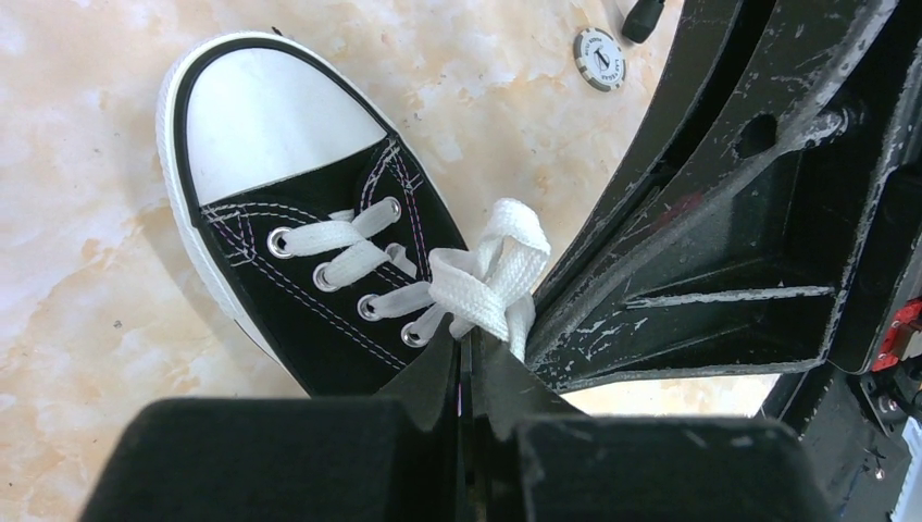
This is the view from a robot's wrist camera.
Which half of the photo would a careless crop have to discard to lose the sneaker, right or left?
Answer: left
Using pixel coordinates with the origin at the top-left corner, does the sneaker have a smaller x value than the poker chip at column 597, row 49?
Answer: yes
